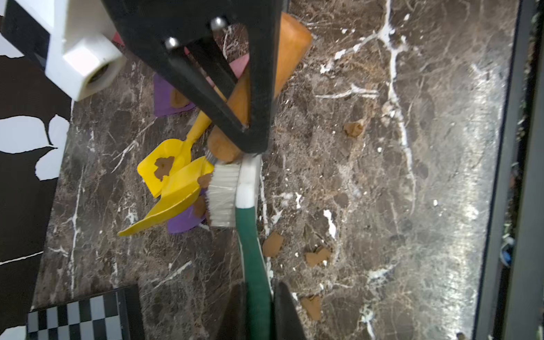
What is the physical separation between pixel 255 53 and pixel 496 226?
0.889 ft

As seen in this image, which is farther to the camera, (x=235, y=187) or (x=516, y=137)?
(x=516, y=137)

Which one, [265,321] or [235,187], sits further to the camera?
[235,187]

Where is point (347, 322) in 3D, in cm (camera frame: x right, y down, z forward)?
(8.1, 15.6, 26.6)

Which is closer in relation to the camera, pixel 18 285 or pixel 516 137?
pixel 516 137

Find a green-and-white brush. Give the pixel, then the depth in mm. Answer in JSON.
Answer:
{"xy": [252, 258], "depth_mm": 98}

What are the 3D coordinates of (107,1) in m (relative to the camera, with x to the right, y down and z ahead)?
(-0.060, -0.057, 0.077)

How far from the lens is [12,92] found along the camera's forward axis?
16.08 inches

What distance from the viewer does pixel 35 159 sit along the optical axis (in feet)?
1.499

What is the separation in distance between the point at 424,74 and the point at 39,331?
711 millimetres

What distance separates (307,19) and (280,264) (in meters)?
0.302

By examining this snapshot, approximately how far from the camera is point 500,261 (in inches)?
9.06

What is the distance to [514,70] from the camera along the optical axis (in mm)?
236

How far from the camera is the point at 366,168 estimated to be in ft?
0.890

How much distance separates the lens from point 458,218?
0.241 metres

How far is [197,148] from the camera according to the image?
35.2cm

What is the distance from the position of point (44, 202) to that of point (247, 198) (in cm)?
61.7

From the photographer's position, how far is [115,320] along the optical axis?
342 mm
